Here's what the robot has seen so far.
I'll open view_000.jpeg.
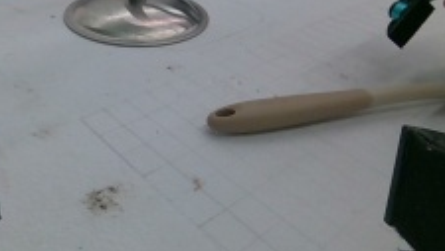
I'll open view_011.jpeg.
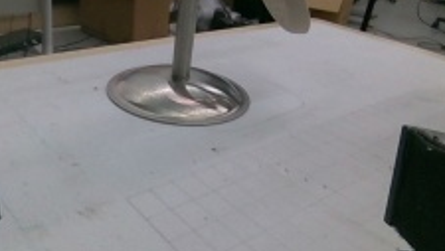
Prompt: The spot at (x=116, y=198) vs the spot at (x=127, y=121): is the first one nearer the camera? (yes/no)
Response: Yes.

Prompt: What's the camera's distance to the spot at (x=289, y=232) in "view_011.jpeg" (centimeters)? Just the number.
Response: 28.8

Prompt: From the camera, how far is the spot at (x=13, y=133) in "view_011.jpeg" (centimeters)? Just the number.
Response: 33.6

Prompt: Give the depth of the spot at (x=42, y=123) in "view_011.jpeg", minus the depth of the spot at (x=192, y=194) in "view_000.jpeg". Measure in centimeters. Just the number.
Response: 10.9

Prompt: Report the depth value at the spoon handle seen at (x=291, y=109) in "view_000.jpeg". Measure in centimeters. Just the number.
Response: 30.7

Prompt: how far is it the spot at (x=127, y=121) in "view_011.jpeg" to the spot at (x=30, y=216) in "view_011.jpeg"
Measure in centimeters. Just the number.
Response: 14.7

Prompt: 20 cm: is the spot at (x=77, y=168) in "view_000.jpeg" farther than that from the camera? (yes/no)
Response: Yes.

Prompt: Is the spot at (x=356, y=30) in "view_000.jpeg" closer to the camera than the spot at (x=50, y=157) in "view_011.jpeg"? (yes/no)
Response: No.

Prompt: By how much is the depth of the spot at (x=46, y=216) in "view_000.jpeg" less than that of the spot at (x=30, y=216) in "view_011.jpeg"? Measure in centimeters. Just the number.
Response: 3.8

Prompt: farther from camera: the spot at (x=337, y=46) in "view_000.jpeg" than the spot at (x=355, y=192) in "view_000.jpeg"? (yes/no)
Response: Yes.

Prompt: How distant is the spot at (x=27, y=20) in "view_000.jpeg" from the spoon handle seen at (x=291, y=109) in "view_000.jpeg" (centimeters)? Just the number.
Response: 28.0

